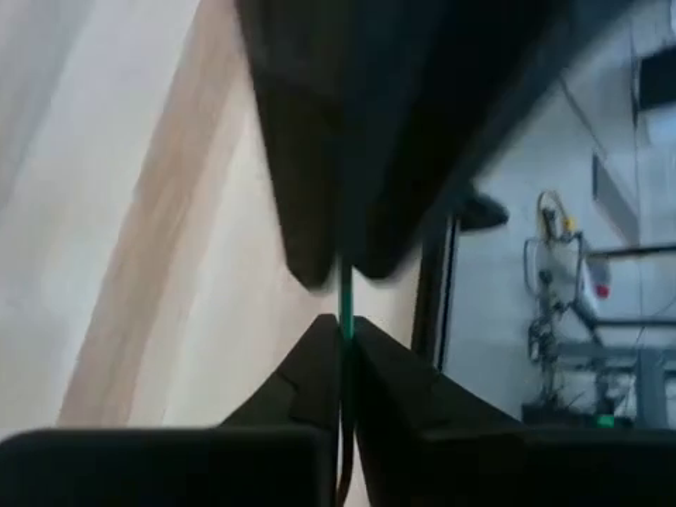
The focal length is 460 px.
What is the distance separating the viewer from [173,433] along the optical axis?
0.035 m

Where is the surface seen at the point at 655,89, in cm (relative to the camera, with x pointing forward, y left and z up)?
(480.1, -312.3, 162.1)

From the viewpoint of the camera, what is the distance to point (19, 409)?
0.157m

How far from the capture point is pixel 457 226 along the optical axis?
379mm

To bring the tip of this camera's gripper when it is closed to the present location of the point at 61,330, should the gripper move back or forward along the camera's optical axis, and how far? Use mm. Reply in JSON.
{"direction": "forward", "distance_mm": 61}

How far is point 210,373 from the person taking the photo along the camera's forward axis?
0.218 meters

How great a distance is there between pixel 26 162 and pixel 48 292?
0.167 ft

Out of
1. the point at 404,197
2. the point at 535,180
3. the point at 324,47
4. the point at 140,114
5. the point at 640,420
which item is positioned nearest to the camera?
the point at 324,47

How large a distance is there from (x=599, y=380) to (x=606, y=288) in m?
0.779

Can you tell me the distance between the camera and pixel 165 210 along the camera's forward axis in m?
0.209

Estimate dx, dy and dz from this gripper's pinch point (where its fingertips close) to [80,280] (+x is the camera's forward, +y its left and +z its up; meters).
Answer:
(0.068, 0.105, 0.008)

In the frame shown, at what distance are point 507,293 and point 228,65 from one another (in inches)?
95.45

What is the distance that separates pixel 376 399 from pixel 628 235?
15.559 ft

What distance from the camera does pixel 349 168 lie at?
62 millimetres

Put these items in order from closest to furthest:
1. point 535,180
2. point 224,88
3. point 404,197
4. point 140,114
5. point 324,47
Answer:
1. point 324,47
2. point 404,197
3. point 140,114
4. point 224,88
5. point 535,180

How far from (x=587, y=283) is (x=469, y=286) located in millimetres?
1247

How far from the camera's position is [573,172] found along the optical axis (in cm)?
343.6

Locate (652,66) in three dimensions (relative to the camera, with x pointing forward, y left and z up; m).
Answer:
(4.877, -3.145, 1.874)

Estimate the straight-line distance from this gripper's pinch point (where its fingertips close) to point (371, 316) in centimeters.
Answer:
20.6

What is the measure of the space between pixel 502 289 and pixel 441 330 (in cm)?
221.1

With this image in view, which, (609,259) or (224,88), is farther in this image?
(609,259)

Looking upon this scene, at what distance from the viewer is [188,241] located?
21.6 centimetres

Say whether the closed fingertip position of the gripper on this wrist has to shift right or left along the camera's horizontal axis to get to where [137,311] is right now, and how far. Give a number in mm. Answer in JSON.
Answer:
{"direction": "left", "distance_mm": 89}

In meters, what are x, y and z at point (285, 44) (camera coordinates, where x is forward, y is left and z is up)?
(0.059, 0.007, 0.027)

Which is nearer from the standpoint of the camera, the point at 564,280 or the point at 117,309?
the point at 117,309

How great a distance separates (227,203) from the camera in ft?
0.773
